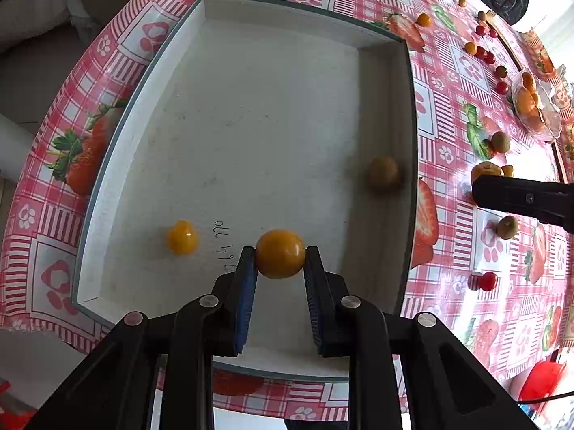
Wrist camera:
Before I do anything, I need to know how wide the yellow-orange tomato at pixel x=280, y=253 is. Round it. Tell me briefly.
I'd put it at 1 in.
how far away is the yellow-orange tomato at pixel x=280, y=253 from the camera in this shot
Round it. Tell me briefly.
I'd say 4 in.
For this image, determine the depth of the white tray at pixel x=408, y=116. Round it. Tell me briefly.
I'd say 7 in.
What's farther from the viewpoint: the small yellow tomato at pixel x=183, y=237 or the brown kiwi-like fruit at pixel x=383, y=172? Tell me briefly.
The brown kiwi-like fruit is the more distant one.
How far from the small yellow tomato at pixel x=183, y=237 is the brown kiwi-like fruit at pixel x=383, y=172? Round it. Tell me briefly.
I get 5 in.
